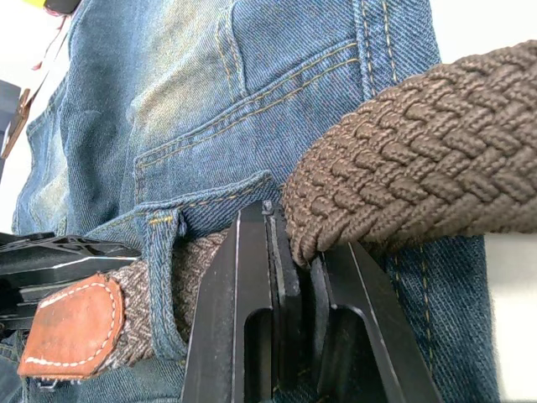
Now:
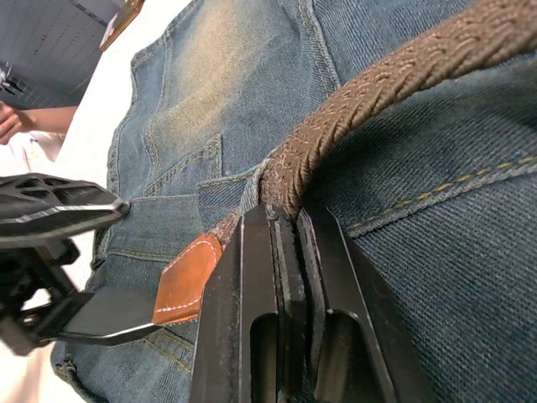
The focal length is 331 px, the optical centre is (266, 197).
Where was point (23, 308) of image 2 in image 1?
out of view
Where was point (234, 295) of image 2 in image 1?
on the gripper
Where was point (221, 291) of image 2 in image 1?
on the gripper
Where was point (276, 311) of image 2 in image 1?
on the gripper
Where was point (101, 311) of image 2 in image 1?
out of view
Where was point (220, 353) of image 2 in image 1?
on the gripper
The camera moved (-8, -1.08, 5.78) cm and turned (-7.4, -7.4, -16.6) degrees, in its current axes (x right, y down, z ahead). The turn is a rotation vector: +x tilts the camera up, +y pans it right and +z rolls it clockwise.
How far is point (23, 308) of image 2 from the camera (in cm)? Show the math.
In image 1: out of view, so can't triangulate
Estimated depth ≈ 15.6 cm
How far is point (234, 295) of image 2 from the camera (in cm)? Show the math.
In image 1: it moves with the camera, so can't triangulate
Estimated depth ≈ 6.2 cm
